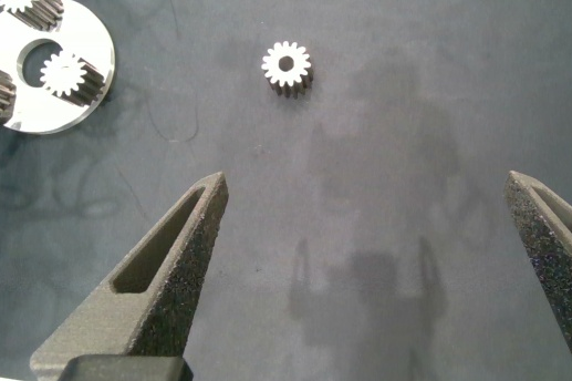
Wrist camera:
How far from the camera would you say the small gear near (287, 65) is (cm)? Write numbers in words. thirty-two centimetres
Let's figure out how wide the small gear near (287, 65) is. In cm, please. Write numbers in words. four centimetres
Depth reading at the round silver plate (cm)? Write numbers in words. thirty-four centimetres
